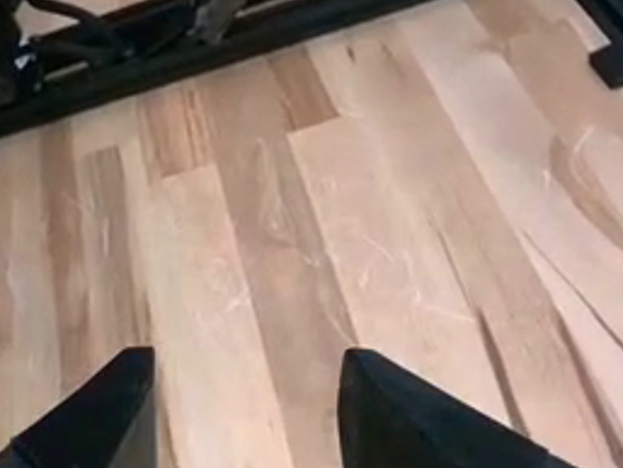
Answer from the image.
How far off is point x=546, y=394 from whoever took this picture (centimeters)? That's 35.4 cm.
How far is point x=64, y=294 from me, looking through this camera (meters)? The camera is 0.422 m from point x=64, y=294.
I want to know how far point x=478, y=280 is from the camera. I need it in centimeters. I'd estimate 39.4 cm.
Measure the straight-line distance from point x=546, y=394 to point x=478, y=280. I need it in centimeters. ~6.4 cm
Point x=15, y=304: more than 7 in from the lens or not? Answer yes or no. yes
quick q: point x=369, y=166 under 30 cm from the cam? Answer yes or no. no
